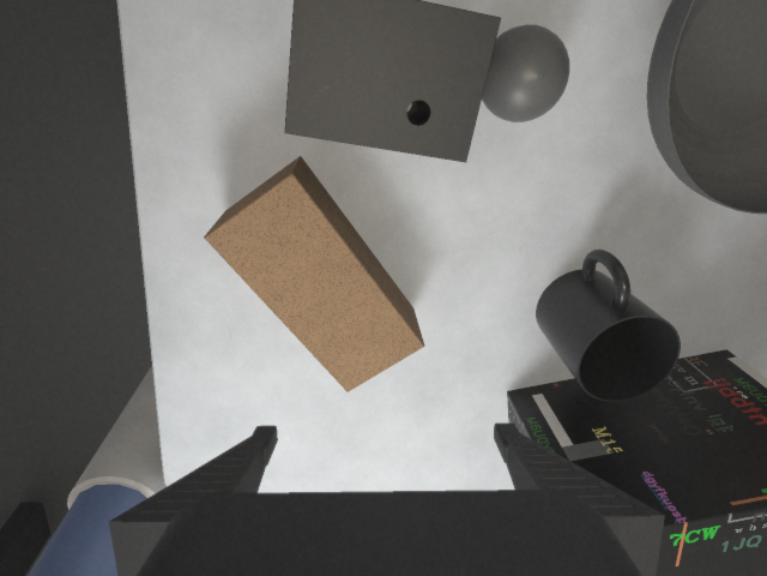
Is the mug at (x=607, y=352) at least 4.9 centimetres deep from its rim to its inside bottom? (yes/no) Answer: yes
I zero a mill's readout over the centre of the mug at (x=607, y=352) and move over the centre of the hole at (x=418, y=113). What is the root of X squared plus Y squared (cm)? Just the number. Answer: 23.5
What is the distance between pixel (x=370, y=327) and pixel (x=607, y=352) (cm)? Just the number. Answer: 21.8
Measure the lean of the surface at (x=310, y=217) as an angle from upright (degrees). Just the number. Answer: 90
